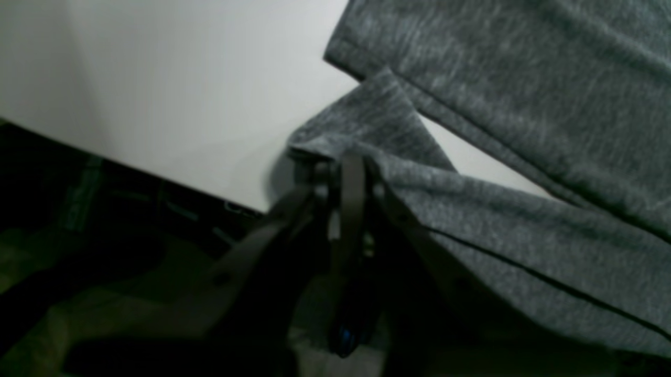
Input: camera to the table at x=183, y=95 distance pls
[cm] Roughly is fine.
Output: 11 cm.
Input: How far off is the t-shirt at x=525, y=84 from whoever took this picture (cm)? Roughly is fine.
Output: 14 cm.
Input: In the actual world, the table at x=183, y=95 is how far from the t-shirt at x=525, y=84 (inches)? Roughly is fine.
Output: 6 in.
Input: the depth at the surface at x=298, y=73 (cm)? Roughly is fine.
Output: 12 cm.
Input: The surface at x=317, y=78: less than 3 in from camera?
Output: No.
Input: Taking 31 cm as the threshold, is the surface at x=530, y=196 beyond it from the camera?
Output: No.
